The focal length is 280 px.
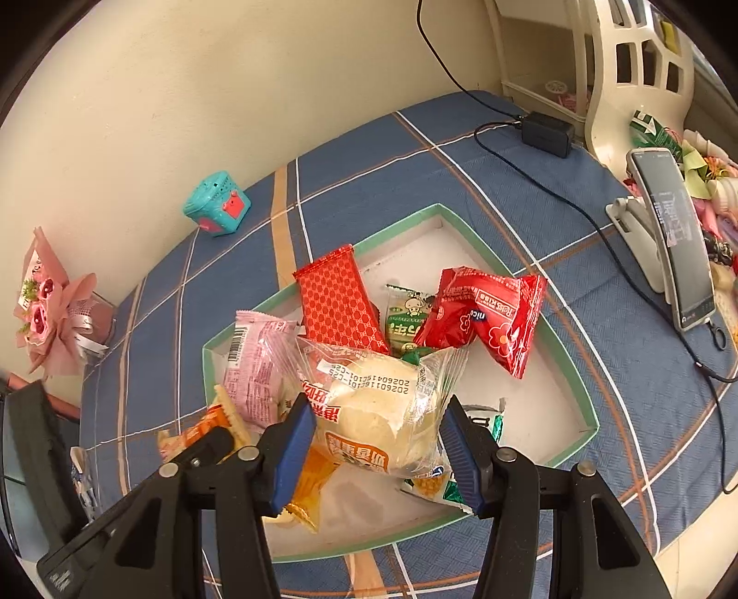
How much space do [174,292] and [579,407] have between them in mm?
554

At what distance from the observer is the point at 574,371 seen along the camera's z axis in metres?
0.150

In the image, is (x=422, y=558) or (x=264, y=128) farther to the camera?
(x=264, y=128)

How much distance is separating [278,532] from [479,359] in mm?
230

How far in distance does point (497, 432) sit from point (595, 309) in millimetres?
138

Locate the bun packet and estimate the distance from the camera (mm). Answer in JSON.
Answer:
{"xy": [383, 415], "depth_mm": 101}

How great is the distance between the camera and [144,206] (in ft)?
1.352

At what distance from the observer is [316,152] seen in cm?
41.5

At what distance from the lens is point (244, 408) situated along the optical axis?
0.636 feet

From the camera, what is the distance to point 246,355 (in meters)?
0.209

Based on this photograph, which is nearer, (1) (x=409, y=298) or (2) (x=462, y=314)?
(2) (x=462, y=314)

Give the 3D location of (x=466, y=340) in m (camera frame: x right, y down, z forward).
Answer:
(0.060, 0.011, 0.178)

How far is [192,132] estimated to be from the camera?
344mm

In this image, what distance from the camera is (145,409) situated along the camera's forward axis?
321 millimetres

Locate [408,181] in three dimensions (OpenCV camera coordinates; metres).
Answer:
(0.042, -0.169, 0.304)

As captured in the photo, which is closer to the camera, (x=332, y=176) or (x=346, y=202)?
(x=346, y=202)

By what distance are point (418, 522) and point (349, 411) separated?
0.417 feet

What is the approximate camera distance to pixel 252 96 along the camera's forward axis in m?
0.335
